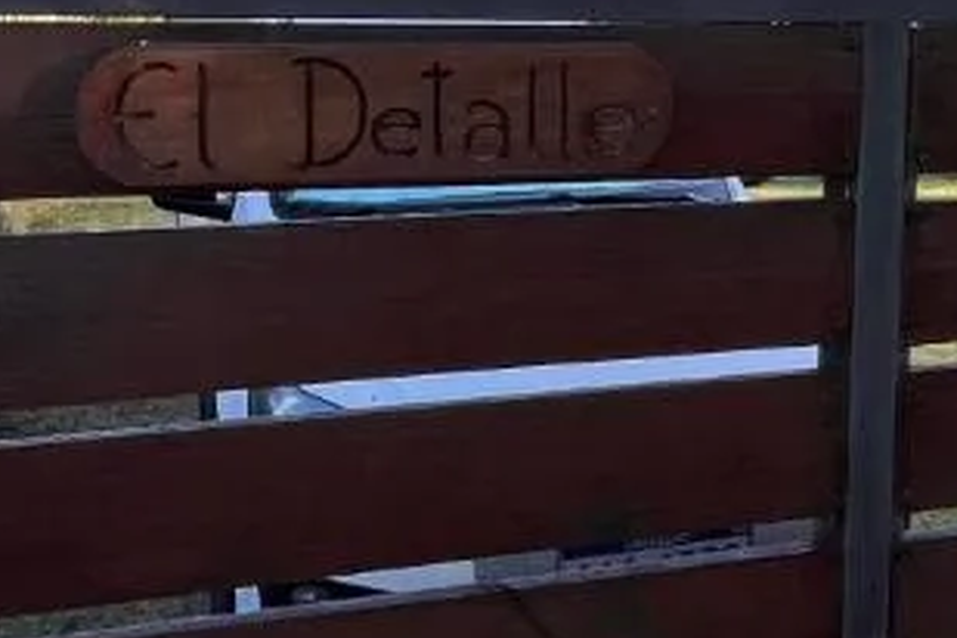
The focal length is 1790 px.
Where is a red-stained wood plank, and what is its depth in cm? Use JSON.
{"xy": [38, 69], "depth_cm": 181.1}
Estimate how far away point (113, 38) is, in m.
1.816
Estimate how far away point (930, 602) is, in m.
1.949
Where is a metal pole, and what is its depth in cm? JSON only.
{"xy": [865, 515], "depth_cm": 192.7}
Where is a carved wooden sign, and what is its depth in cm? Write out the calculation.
Location: (370, 116)
Opposite edges: (78, 116), (667, 109)
Size in pixels = sqrt((667 - 78)^2 + (116 - 109)^2) = 589 px
Actual size ≈ 60.7 cm
Depth = focal length * actual size / size in pixels = 1790 * 60.7 / 589 = 184.5 cm
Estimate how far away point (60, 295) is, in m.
1.816
